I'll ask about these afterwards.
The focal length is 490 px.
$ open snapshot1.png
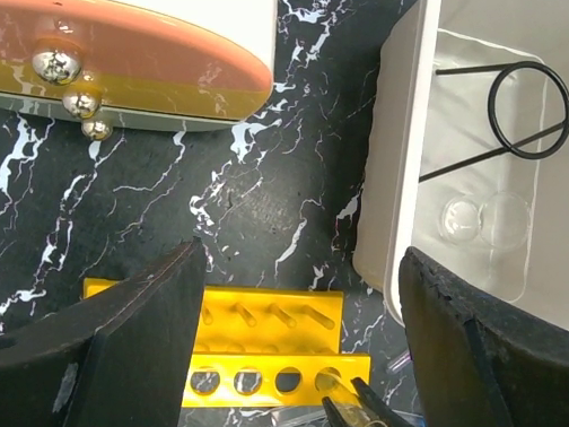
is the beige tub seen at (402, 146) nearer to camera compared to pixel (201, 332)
yep
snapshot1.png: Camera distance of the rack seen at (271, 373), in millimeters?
around 376 mm
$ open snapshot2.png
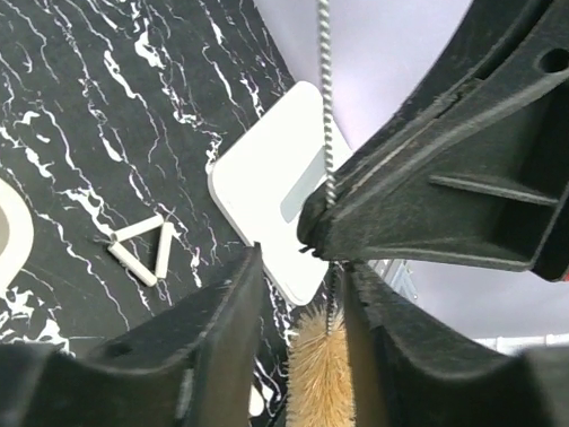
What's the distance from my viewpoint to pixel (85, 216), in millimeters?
around 441 mm
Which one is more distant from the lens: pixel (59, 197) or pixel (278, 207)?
pixel (278, 207)
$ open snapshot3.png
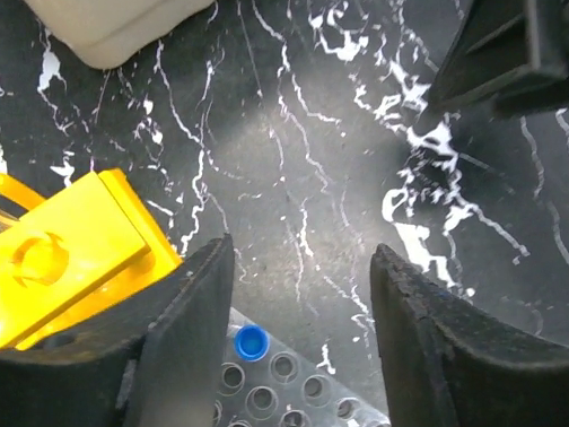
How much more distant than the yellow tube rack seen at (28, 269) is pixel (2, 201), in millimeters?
around 100 mm
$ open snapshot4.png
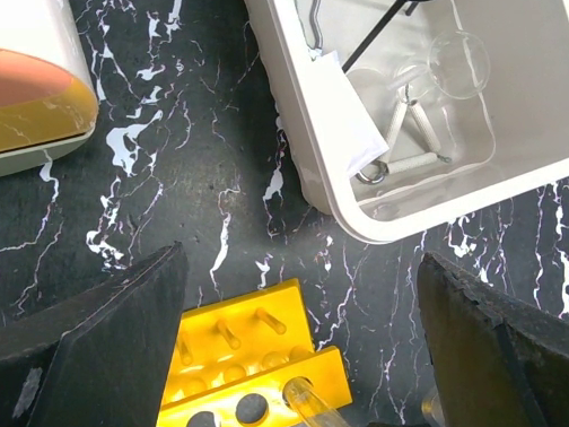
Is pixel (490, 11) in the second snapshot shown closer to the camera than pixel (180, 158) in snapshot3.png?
yep
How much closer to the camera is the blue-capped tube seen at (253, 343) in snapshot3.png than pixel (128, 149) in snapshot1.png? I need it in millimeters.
180 mm
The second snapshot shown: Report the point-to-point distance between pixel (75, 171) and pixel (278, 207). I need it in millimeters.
around 259 mm
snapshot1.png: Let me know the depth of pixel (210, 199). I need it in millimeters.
around 456 mm
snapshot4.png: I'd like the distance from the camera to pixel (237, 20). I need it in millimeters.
around 414 mm
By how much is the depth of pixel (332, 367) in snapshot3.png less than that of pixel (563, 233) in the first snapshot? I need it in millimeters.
179 mm
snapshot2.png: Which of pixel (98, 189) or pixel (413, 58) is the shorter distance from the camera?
pixel (98, 189)
